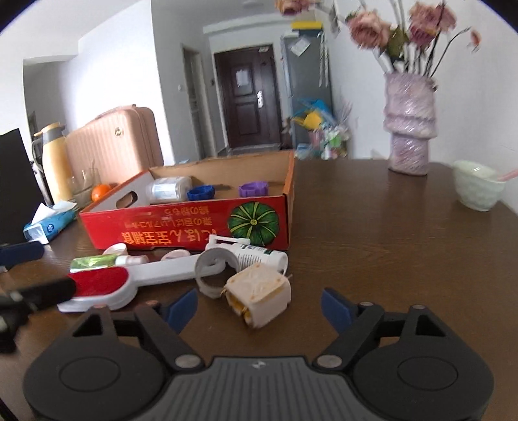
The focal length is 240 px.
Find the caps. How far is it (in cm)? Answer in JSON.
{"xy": [200, 193], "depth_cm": 43.8}
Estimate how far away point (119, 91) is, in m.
2.268
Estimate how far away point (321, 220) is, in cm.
33.9
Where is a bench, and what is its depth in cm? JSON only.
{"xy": [388, 243], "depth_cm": 27.0}
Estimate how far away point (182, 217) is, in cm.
27.9
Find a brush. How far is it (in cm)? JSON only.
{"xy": [129, 280], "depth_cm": 23.0}
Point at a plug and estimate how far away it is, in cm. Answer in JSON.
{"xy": [259, 296], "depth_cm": 18.3}
